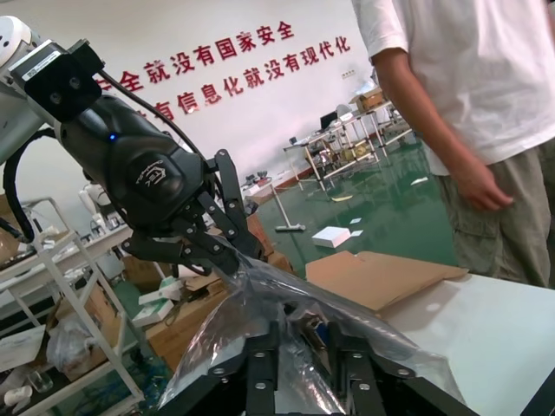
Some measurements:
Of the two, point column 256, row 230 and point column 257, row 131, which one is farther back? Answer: Point column 257, row 131.
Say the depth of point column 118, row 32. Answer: Roughly 14.4ft.
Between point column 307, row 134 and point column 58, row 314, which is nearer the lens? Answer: Point column 58, row 314.
